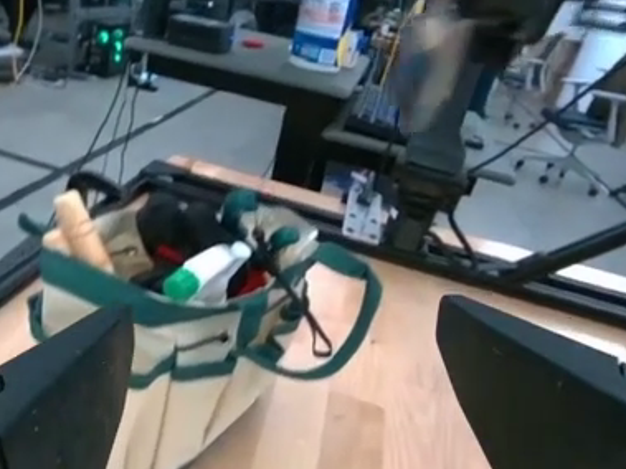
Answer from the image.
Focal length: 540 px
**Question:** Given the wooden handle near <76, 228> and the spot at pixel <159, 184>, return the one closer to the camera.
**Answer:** wooden handle near <76, 228>

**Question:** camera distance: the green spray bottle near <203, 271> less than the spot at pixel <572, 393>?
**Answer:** no

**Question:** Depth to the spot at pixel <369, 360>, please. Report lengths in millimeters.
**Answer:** 521

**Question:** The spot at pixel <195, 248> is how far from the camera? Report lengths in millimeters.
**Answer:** 329

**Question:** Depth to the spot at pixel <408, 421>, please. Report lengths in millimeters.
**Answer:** 462

